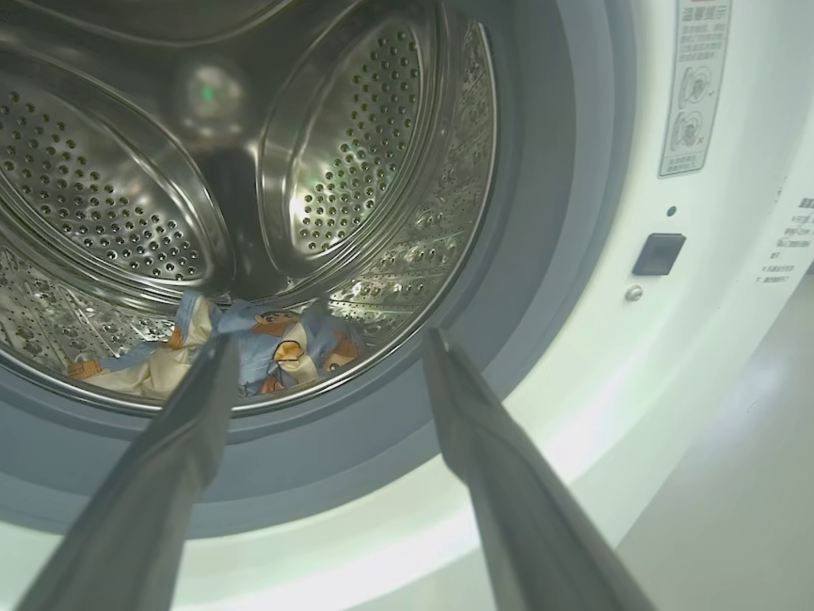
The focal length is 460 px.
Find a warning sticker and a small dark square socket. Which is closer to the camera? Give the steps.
Warning sticker: at (693, 64), depth ≈ 17.3 cm
Small dark square socket: at (660, 252), depth ≈ 22.1 cm
Compare the depths: 17.3 < 22.1
Closer to the camera: warning sticker
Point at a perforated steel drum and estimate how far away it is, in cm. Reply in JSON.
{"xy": [69, 179], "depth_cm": 47.8}
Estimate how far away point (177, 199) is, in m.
0.50
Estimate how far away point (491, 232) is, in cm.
25.7
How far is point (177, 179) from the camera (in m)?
0.49
